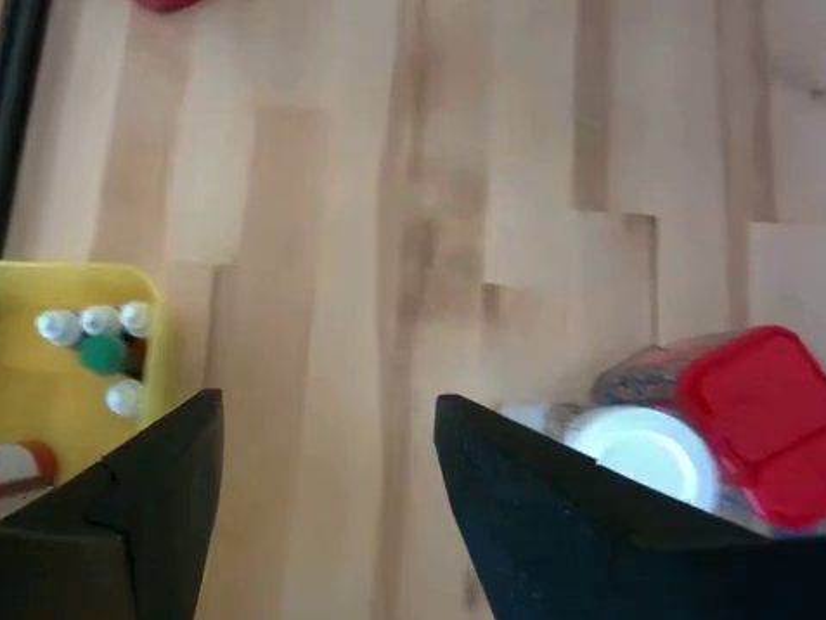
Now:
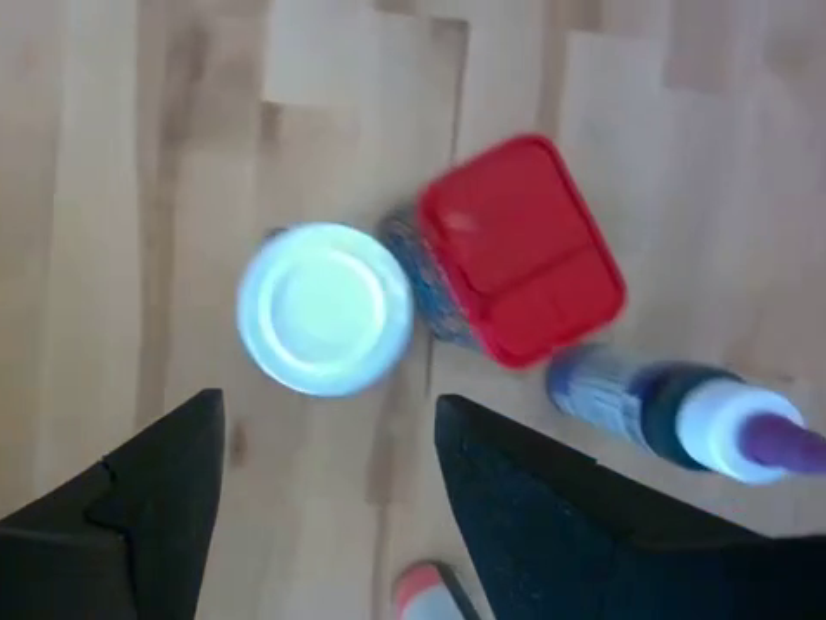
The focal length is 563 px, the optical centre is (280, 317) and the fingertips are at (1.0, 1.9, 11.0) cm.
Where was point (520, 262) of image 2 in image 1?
[784, 435]
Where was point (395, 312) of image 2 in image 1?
[706, 483]
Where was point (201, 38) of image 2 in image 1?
[431, 233]
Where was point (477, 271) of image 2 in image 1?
[743, 442]
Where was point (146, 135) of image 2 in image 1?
[385, 310]
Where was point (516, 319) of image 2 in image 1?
[785, 484]
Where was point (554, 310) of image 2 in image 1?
[819, 477]
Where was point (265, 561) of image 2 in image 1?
out of view
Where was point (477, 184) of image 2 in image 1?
[733, 369]
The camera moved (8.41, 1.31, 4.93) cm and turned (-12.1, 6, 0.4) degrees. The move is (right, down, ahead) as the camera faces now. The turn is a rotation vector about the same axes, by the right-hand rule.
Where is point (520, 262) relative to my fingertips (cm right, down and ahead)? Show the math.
Same point in image 1: (784, 435)
Lens distortion: small
Without the rotation = (784, 435) rotated by (12.1, -6, -0.4) degrees = (679, 307)
Parallax in x = 679 − 520 = 159 px
Pixels from centre = 679 − 280 = 399 px
Depth = (focal length × move right − pixels from centre × move ahead) / parallax = (563 × 8.41 − 399 × 4.93) / 159 = (4734.83 − 1967.07) / 159 = 2767.76 / 159 = 17.4 cm
Right of the camera = (x − centre x) × depth / focal length = (520 − 280) × 17.4 / 563 = 7.4 cm
Down from the camera = (y − centre y) × depth / focal length = (262 − 317) × 17.4 / 563 = -1.7 cm
From the fingertips = (right, down, depth) − fingertips = (7.4, -1.7, 17.4) − (1.0, 1.9, 11.0) = (6.4, -3.6, 6.4) cm
Is that point where the fingertips would close? no
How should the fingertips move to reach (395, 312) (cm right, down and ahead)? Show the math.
Same point in image 1: (706, 483)
Lens distortion: small
Without the rotation = (706, 483) rotated by (12.1, -6, -0.4) degrees = (607, 350)
Parallax in x = 607 − 395 = 212 px
Pixels from centre = 607 − 280 = 327 px
Depth = (focal length × move right − pixels from centre × move ahead) / parallax = (563 × 8.41 − 327 × 4.93) / 212 = (4734.83 − 1612.11) / 212 = 3122.72 / 212 = 14.7 cm
Right of the camera = (x − centre x) × depth / focal length = (395 − 280) × 14.7 / 563 = 3.0 cm
Down from the camera = (y − centre y) × depth / focal length = (312 − 317) × 14.7 / 563 = -0.1 cm
From the fingertips = (right, down, depth) − fingertips = (3.0, -0.1, 14.7) − (1.0, 1.9, 11.0) = (2.0, -2.0, 3.7) cm
Is that point where the fingertips would close? no
